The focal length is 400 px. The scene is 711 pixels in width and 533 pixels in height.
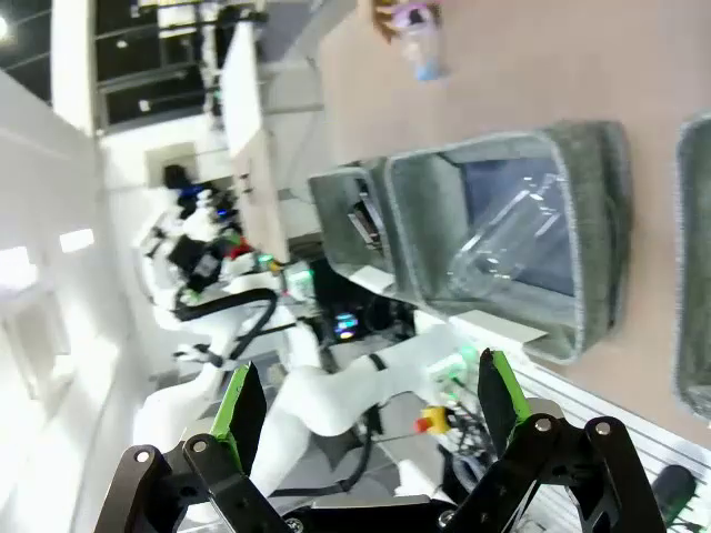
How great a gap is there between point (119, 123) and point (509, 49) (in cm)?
604.6

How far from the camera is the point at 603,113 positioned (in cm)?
32.3

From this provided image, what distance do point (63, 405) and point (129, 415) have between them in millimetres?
1687

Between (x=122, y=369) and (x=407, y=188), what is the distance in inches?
207.35

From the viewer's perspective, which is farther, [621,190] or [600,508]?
[621,190]

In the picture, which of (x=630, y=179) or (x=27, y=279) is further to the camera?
(x=27, y=279)

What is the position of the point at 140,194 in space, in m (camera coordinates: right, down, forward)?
(-3.119, -1.163, 5.213)

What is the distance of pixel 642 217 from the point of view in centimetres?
31.5

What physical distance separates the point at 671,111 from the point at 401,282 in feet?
1.565

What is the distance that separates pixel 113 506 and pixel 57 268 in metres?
4.456

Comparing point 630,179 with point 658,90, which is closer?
point 658,90

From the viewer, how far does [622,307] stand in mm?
356

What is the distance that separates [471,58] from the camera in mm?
467

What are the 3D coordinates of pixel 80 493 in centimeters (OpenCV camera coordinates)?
(-237.0, 187.8, 252.8)

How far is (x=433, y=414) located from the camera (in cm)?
100.6

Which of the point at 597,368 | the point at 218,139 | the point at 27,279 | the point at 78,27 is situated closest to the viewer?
the point at 597,368

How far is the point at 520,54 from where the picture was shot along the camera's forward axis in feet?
1.288

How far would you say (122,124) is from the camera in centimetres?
489.4

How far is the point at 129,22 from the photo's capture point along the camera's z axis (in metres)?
4.013

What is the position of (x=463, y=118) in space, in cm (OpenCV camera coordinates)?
(14.9, -21.8, 52.0)

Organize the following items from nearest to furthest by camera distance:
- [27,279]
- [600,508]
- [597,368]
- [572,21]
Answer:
[600,508]
[572,21]
[597,368]
[27,279]

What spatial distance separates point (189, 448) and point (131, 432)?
5.348 m

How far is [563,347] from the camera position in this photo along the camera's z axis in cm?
37.4
